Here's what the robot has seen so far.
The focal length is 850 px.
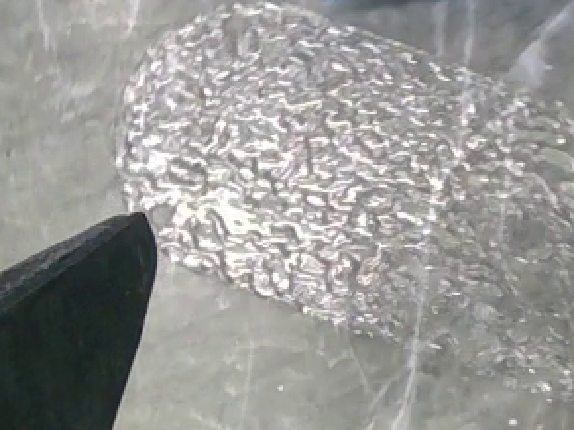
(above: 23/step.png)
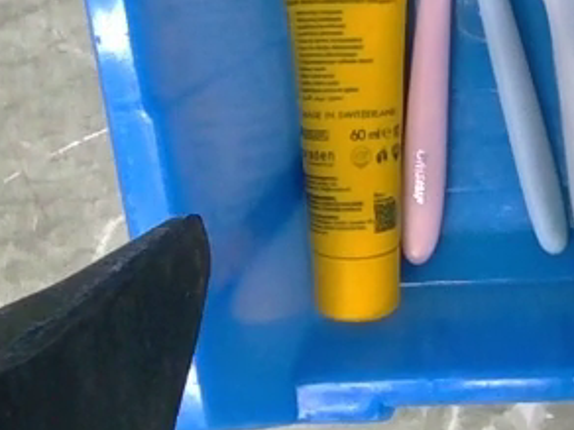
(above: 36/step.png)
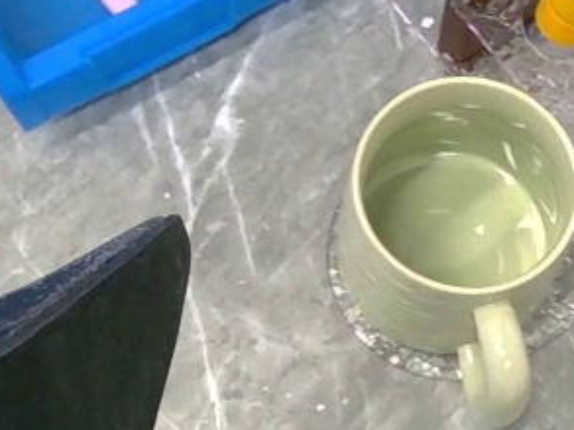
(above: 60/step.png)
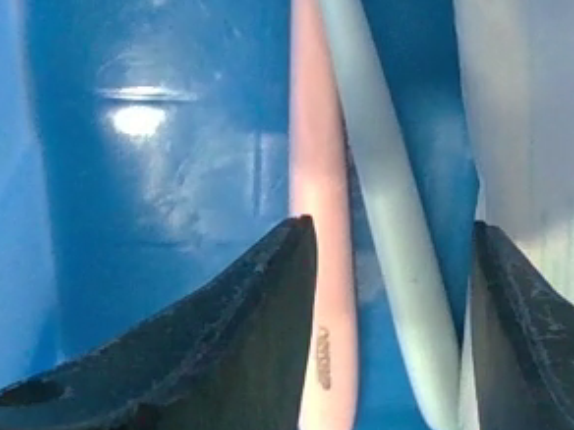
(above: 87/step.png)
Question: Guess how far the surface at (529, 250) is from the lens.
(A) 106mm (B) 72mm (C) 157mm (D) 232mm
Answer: C

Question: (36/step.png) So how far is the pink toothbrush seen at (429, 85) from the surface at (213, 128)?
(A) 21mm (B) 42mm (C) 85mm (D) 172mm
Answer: C

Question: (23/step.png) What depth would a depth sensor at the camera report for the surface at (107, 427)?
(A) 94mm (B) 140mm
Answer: B

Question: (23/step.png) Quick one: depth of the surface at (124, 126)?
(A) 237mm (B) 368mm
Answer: B

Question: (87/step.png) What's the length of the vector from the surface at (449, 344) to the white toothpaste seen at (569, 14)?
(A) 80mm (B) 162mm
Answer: A

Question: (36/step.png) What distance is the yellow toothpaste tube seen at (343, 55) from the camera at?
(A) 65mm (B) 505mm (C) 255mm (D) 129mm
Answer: C

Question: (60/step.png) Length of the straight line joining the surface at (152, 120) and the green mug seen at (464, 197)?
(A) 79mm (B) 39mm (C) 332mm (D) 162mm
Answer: D

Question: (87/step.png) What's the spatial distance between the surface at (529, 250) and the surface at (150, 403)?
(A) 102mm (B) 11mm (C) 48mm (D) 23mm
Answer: A

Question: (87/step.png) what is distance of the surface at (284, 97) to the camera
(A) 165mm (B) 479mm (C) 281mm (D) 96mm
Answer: A

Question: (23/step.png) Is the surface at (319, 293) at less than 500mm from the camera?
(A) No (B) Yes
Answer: B

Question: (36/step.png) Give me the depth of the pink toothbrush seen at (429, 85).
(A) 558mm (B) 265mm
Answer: B

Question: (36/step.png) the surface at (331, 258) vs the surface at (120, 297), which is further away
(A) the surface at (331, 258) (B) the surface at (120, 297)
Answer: A

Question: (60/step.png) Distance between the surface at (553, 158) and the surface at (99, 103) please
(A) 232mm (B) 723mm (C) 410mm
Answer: A

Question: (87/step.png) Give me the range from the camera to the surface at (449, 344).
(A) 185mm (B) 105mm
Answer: A

